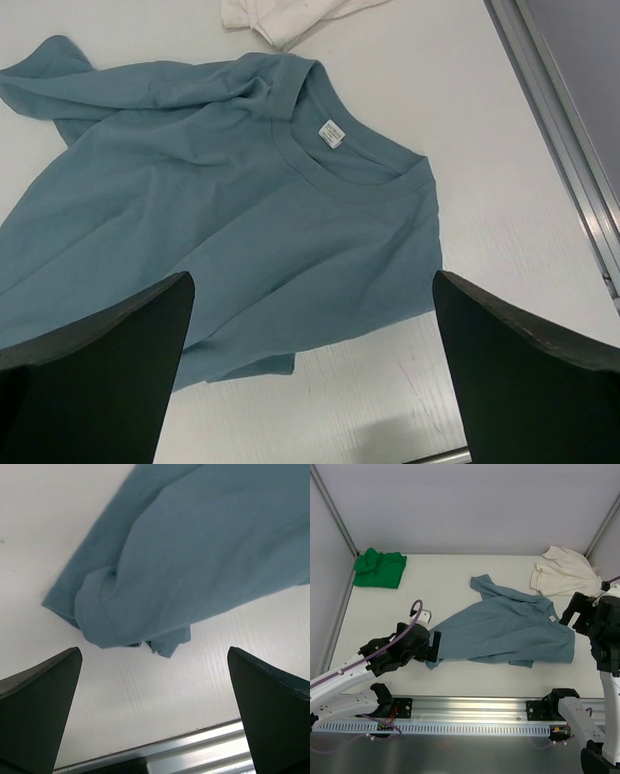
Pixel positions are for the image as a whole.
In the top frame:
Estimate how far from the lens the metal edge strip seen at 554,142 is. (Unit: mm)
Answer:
around 424 millimetres
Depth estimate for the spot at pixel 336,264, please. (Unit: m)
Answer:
around 0.42 metres
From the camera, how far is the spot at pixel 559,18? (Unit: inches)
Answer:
around 17 inches
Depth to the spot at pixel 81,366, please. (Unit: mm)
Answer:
around 82 millimetres
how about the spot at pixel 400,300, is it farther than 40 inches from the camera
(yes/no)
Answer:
no
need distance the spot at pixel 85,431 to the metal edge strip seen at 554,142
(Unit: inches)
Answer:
around 19 inches
